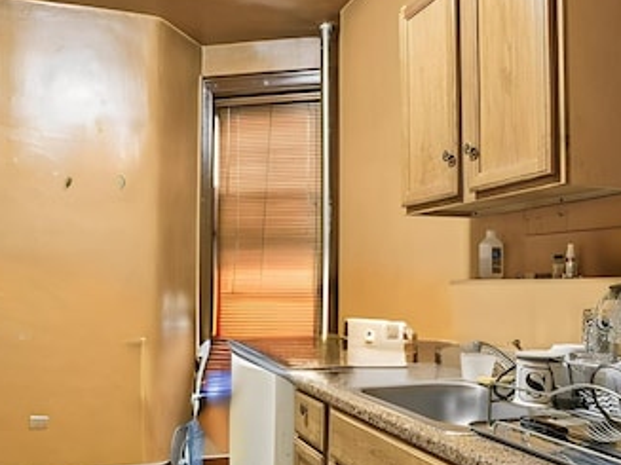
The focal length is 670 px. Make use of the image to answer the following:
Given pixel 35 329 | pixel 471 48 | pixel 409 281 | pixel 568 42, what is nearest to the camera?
pixel 568 42

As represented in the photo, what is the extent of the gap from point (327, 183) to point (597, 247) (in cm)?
204

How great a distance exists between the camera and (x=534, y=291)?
200cm

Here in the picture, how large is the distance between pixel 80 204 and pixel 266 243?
1.10 meters

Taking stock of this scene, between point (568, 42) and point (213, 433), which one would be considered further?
point (213, 433)

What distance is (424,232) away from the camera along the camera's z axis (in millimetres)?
2760

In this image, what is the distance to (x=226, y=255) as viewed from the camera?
4052 millimetres

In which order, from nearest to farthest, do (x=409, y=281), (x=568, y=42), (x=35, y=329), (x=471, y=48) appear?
(x=568, y=42)
(x=471, y=48)
(x=409, y=281)
(x=35, y=329)

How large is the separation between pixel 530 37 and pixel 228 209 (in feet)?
8.64

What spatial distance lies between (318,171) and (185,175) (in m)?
0.78

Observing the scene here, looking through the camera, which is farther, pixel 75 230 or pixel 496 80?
pixel 75 230

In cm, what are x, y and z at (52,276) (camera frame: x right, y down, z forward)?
(-138, 24, 348)

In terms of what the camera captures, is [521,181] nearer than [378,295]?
Yes

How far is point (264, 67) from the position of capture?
406 cm

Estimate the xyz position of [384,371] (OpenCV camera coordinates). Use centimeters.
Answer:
(23, 44, 207)

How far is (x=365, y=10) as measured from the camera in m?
3.41

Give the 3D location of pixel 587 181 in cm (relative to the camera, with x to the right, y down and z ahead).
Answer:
(64, -11, 158)

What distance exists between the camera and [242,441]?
8.12 ft

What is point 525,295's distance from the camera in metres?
2.05

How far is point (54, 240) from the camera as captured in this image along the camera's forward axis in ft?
11.5

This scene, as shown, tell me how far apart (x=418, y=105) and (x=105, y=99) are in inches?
82.4

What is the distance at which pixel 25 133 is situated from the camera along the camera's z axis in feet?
11.4

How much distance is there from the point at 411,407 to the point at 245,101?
106 inches
